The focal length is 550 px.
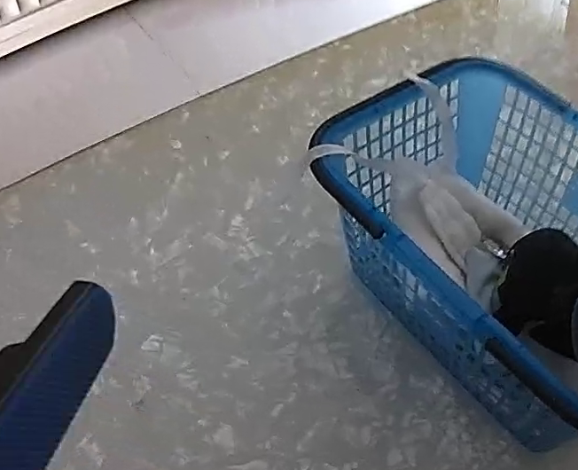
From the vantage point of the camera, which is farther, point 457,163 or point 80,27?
point 80,27

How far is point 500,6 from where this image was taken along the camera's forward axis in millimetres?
677

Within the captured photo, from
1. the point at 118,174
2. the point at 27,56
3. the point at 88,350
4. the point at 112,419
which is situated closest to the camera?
the point at 88,350

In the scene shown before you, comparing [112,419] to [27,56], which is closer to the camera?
[112,419]

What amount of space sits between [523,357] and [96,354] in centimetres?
20.8

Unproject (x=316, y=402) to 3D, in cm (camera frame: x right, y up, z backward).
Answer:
(1.7, -11.6, -36.4)

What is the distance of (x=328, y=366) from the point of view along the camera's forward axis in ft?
1.255

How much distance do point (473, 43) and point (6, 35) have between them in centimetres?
138.8

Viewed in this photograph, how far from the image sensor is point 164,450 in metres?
0.350

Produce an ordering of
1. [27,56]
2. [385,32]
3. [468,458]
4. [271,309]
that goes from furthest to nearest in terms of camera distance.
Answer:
[27,56], [385,32], [271,309], [468,458]

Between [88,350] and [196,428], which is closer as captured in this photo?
[88,350]

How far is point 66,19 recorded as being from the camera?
1.488 metres

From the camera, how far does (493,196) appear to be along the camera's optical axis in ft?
1.493

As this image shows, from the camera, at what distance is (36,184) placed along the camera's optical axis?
52.0cm

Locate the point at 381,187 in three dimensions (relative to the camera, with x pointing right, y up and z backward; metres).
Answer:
(0.067, 0.034, -0.390)

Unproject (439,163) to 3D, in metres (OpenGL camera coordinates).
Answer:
(0.112, 0.052, -0.392)

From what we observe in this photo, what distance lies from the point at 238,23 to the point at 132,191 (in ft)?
3.829

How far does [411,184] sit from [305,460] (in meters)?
0.206

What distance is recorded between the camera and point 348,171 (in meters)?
0.364

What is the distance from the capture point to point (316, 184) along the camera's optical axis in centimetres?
49.4

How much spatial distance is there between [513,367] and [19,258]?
1.379 feet

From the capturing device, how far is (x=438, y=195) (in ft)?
1.218

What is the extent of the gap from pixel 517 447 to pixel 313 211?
0.851 ft
